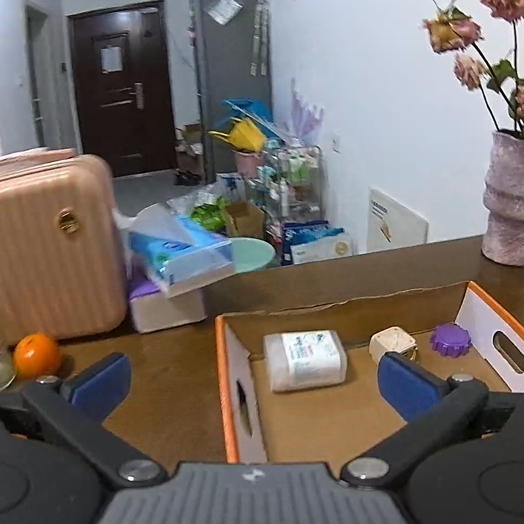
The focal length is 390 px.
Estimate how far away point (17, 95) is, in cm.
237.4
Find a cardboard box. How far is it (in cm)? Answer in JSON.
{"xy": [488, 316], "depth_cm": 40.9}
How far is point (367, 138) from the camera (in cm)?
154.3
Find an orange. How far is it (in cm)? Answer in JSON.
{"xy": [36, 354], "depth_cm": 40.7}
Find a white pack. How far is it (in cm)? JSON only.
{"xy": [305, 359], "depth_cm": 39.0}
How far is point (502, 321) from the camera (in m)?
0.38
